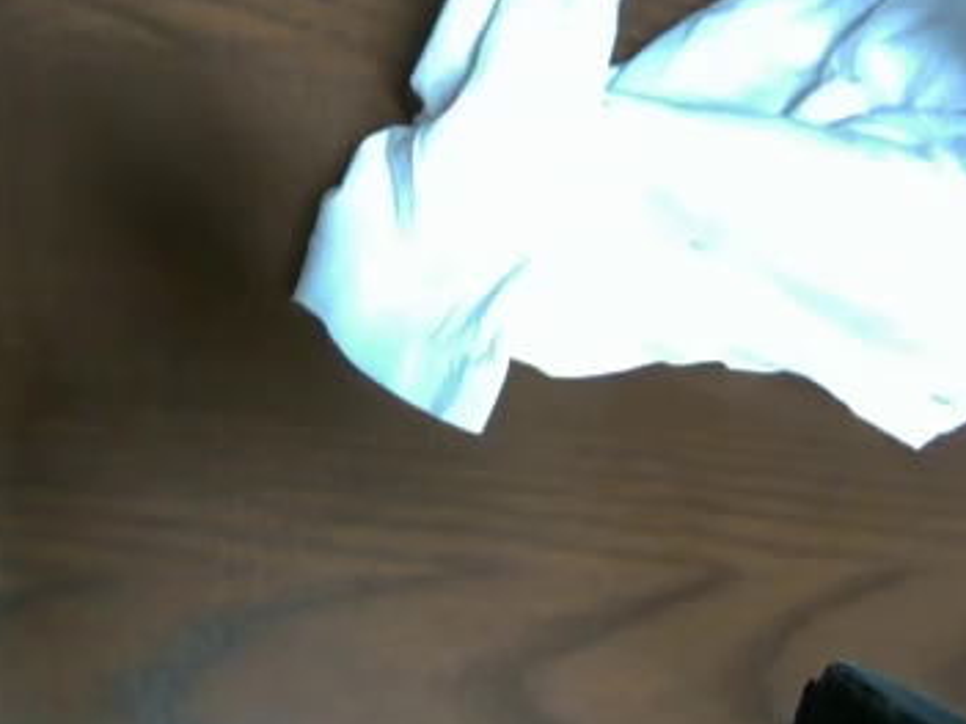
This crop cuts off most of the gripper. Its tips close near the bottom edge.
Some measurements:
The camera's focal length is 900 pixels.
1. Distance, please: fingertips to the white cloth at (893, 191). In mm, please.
372 millimetres
